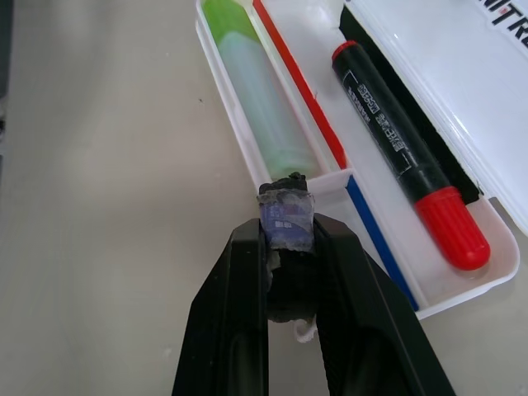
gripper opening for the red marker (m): 0.018
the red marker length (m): 0.119
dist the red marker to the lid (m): 0.068
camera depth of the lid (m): 0.133
